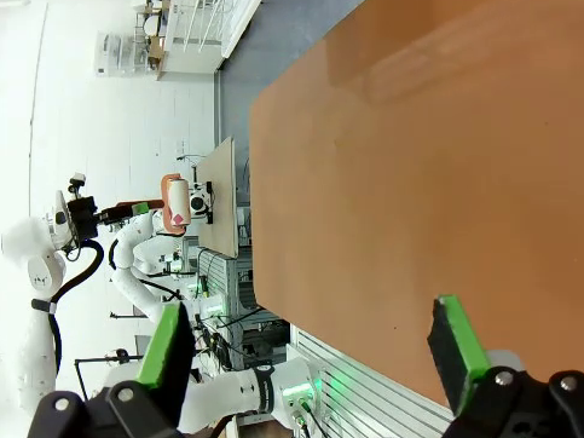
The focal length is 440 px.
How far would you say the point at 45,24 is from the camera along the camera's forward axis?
3.589 metres

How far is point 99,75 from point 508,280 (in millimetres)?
4265

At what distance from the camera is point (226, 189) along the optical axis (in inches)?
88.09

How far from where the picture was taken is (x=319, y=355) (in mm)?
1068

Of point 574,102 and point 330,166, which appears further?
point 330,166

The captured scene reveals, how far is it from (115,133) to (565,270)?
4.147 m

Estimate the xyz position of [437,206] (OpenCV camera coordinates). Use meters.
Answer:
(0.177, -0.015, 0.516)

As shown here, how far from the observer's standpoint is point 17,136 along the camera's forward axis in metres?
3.466

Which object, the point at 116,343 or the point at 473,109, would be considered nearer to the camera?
the point at 473,109

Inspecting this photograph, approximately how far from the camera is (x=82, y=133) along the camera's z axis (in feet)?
12.333

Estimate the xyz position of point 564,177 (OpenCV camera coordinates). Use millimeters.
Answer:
(244, -36, 339)

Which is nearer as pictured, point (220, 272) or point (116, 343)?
point (220, 272)

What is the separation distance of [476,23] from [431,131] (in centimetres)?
14.8

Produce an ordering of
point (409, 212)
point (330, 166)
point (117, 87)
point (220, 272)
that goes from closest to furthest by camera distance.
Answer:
1. point (409, 212)
2. point (330, 166)
3. point (220, 272)
4. point (117, 87)

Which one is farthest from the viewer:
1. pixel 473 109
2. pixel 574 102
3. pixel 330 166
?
pixel 330 166

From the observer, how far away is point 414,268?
0.565 metres

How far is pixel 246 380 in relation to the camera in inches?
40.56

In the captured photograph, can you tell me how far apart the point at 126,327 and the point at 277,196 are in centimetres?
332.5

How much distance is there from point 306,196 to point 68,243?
527 mm

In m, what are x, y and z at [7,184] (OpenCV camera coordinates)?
(-2.606, -0.289, 3.416)

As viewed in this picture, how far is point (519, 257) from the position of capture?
1.292 ft

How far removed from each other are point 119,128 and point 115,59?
69.3cm

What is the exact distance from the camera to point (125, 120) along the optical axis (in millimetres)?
3953
